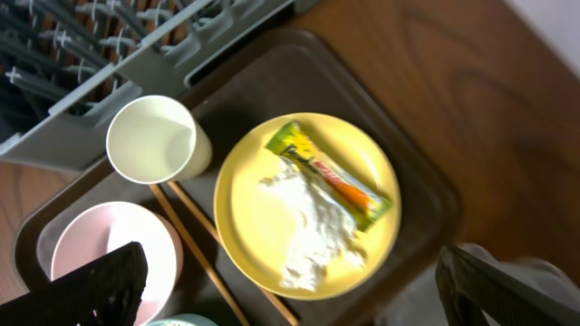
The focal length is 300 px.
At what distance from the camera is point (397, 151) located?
318 mm

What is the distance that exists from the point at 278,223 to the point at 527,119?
0.968ft

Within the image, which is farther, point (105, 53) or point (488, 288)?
point (105, 53)

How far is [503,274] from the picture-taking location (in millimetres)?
72

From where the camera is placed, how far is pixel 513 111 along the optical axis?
32.1 cm

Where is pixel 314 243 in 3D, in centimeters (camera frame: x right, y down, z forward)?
(2.7, 8.3, 30.1)

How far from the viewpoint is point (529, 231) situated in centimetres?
30.5

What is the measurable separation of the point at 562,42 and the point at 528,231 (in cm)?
20.7

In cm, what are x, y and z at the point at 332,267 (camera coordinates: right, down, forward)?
(4.6, 11.0, 30.4)

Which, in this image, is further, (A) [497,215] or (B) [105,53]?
(B) [105,53]

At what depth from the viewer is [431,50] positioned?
1.093 feet

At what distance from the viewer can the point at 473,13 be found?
0.34 m

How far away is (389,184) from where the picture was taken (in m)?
0.30

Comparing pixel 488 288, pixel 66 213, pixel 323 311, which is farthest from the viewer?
pixel 66 213

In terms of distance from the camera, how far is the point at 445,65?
330 mm

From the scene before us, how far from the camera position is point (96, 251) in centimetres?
31.1

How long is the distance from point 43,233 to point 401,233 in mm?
390

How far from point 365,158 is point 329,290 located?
0.14m

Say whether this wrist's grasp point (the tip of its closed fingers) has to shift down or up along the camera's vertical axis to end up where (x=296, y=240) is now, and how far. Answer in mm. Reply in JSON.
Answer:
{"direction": "down", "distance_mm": 48}

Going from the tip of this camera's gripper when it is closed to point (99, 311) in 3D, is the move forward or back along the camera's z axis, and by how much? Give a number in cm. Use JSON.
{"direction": "back", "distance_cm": 1.8}

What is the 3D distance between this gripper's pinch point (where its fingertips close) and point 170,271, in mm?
217

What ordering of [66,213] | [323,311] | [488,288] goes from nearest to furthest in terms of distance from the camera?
[488,288] → [323,311] → [66,213]

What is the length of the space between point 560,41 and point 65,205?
571 mm

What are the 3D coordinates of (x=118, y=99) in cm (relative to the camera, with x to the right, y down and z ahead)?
(-16.0, -5.9, 27.7)

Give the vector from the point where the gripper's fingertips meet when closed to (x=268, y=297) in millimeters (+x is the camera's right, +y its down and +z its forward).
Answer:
(-19, 105, 208)

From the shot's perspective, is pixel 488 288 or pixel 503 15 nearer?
pixel 488 288

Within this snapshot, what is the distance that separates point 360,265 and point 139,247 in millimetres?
249
